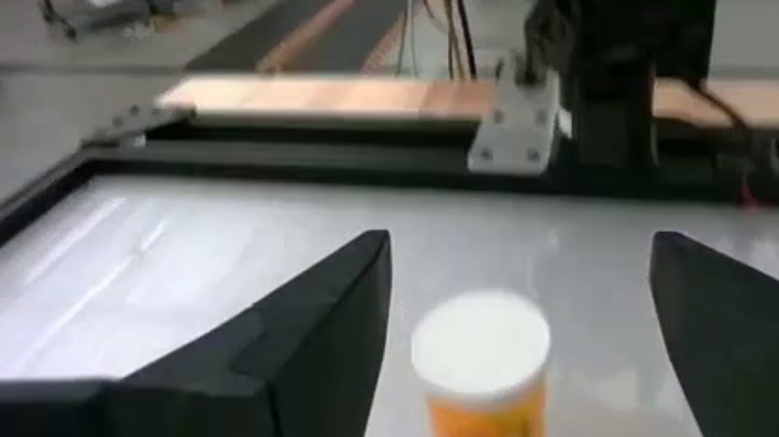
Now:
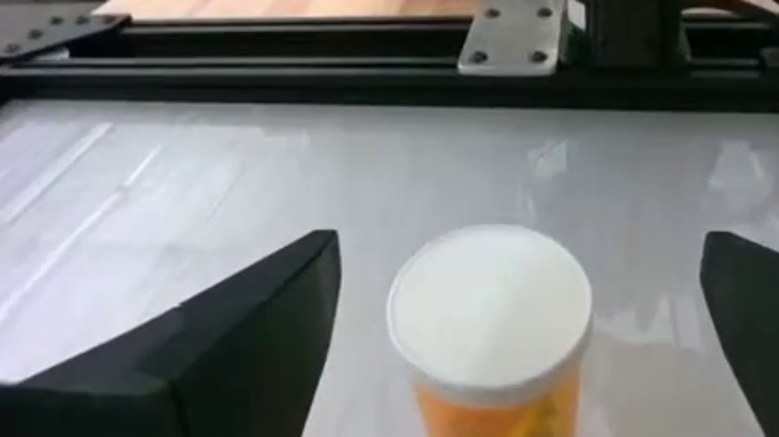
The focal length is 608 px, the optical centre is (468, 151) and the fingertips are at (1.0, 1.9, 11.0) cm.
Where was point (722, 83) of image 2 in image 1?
[683, 182]
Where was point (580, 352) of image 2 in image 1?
[543, 372]
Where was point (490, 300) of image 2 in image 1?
[483, 342]
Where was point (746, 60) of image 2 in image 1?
[705, 162]
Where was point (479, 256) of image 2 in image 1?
[478, 311]
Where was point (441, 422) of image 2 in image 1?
[446, 430]
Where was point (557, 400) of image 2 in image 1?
[529, 422]
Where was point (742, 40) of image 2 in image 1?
[703, 146]
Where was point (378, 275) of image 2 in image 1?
[401, 327]
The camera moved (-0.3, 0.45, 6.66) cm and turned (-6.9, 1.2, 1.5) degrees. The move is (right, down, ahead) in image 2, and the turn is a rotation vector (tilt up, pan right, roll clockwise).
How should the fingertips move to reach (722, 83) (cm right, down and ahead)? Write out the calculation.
Match in image 1: (683, 182)
Lens distortion: small
Corrected for the turn = (683, 182) rotated by (6.9, -1.2, -1.5) degrees = (669, 103)
Parallax in x = 669 - 722 = -53 px
Pixels from centre = 669 - 468 = 201 px
Depth = (focal length * move right - pixels from centre * move ahead) / parallax = (608 * (-0.3) - 201 * 6.66) / (-53) = (-182.4 - 1338.66) / (-53) = -1521.06 / (-53) = 28.7 cm
Right of the camera = (x - centre x) * depth / focal length = (722 - 468) * 28.7 / 608 = 12.0 cm
Down from the camera = (y - centre y) * depth / focal length = (83 - 151) * 28.7 / 608 = -3.2 cm
From the fingertips = (right, down, depth) - fingertips = (12.0, -3.2, 28.7) - (1.0, 1.9, 11.0) = (11.0, -5.1, 17.7) cm
Would closing now pinch that exact spot? no
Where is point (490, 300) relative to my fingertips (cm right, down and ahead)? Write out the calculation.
Match in image 1: (483, 342)
Lens distortion: small
Corrected for the turn = (483, 342) rotated by (6.9, -1.2, -1.5) degrees = (474, 264)
Parallax in y = 264 - 300 = -36 px
Pixels from centre = 264 - 151 = 113 px
Depth = (focal length * move down - pixels from centre * move ahead) / parallax = (608 * 0.45 - 113 * 6.66) / (-36) = (273.6 - 752.58) / (-36) = -478.98 / (-36) = 13.3 cm
Right of the camera = (x - centre x) * depth / focal length = (490 - 468) * 13.3 / 608 = 0.5 cm
Down from the camera = (y - centre y) * depth / focal length = (300 - 151) * 13.3 / 608 = 3.3 cm
From the fingertips = (right, down, depth) - fingertips = (0.5, 3.3, 13.3) - (1.0, 1.9, 11.0) = (-0.5, 1.4, 2.3) cm
Would closing now pinch that exact spot? no
